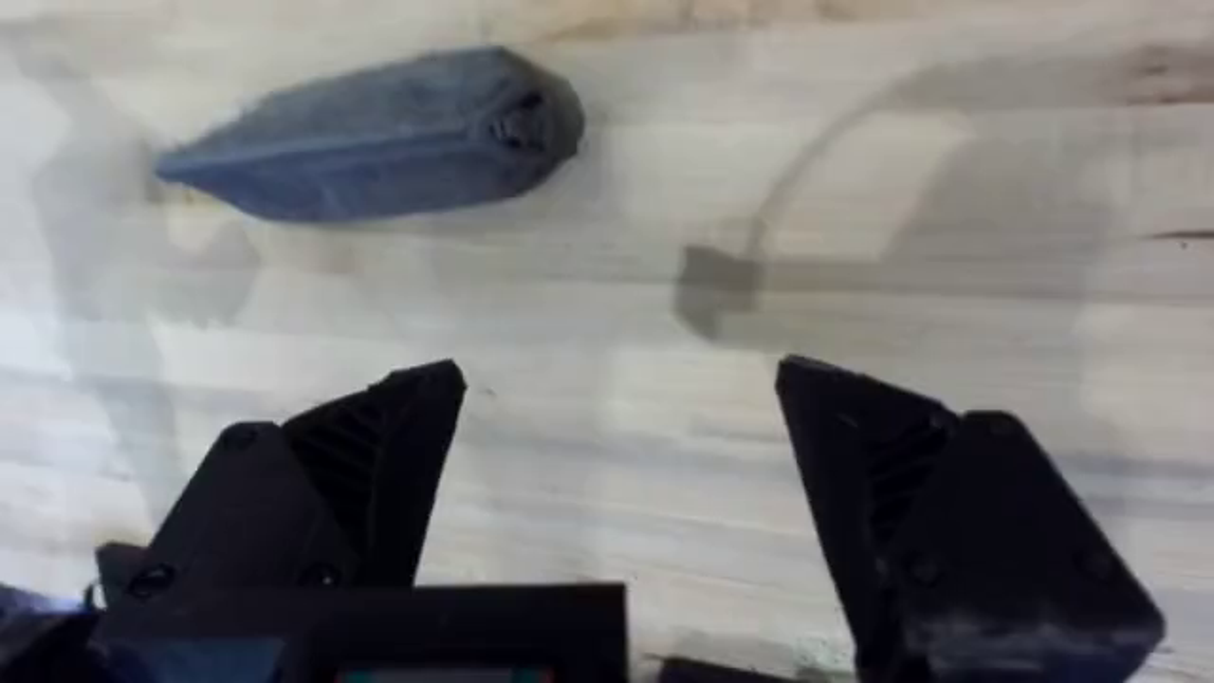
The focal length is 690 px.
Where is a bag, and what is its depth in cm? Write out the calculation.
Pixel: (380, 131)
Edge pixels: (161, 178), (580, 108)
Size in the image = sqrt((580 - 161)^2 + (178 - 108)^2) = 425 px
True size: about 23.8 cm
Distance = focal length * true size / size in the image = 690 * 23.8 / 425 = 38.6 cm
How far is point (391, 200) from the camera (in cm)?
39.5
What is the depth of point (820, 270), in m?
0.37
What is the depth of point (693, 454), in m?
0.42
